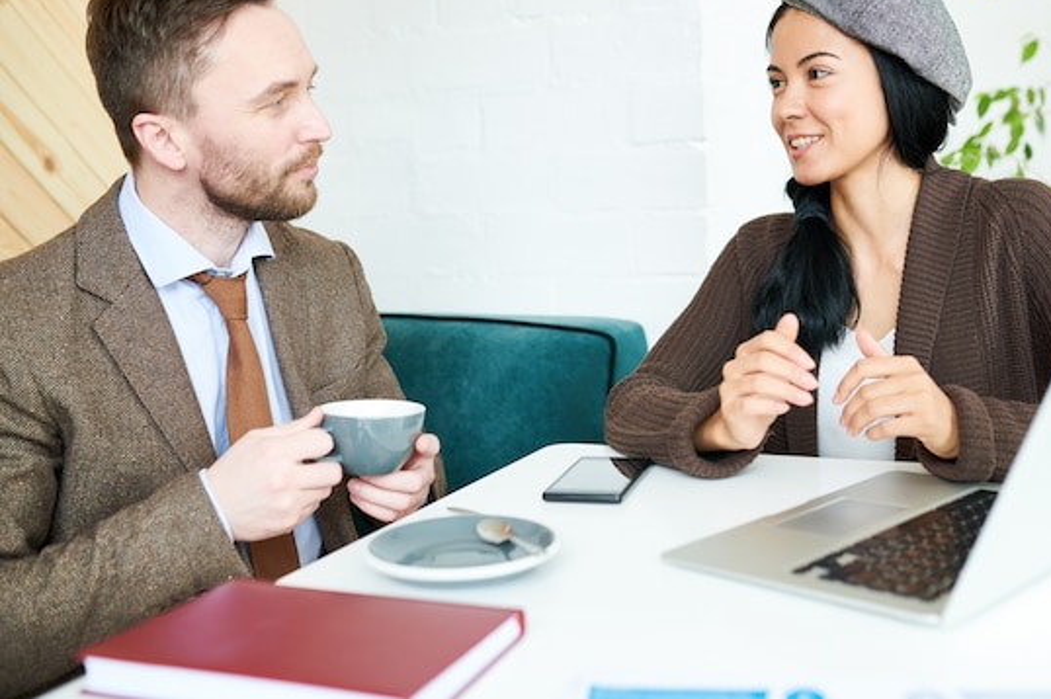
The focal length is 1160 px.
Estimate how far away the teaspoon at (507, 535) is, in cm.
93.3
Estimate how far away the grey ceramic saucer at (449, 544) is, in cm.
91.4
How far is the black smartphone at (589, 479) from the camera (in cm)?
117.6
